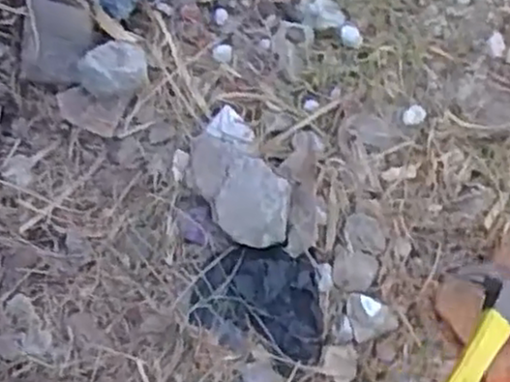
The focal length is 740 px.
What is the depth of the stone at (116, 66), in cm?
60.6
